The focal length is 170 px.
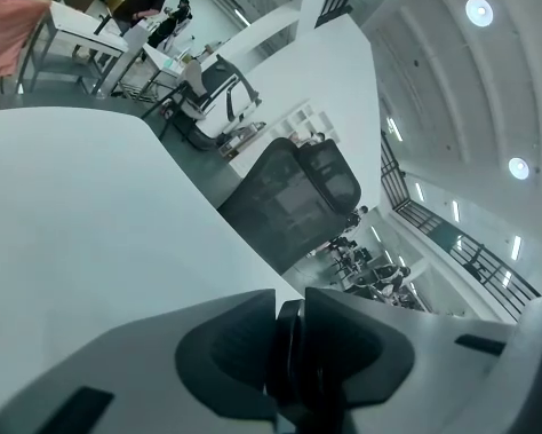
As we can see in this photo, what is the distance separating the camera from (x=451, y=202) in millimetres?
5013

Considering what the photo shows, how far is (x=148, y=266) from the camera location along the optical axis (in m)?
0.227

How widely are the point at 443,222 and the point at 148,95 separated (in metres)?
7.492

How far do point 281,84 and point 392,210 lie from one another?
569.5cm

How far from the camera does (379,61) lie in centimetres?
429.8

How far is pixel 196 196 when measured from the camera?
402 millimetres

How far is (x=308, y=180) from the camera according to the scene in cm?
68.9

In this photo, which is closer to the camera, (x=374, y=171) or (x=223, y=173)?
(x=223, y=173)

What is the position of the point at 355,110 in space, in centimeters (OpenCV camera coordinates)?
(165.7, -212.8, 284.6)

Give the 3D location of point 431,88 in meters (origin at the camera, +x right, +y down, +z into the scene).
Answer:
(5.085, -4.062, 3.291)

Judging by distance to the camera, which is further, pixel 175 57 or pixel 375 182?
pixel 375 182

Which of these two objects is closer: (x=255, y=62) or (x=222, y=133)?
(x=222, y=133)

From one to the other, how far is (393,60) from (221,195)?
7268 millimetres

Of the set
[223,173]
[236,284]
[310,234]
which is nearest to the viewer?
[236,284]

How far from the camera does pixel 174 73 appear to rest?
60.01 inches

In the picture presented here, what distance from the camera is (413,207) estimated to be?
504.5 centimetres

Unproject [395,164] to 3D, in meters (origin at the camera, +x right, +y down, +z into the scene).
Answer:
(4.294, -1.789, 4.960)

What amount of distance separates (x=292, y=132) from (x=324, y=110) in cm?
78.2

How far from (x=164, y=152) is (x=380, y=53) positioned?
7.996m

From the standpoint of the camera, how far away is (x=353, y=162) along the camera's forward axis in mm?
3312

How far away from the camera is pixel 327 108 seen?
286.3 centimetres

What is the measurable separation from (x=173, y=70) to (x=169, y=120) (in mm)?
744

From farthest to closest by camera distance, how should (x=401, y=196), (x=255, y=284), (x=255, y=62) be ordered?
(x=401, y=196) > (x=255, y=62) > (x=255, y=284)
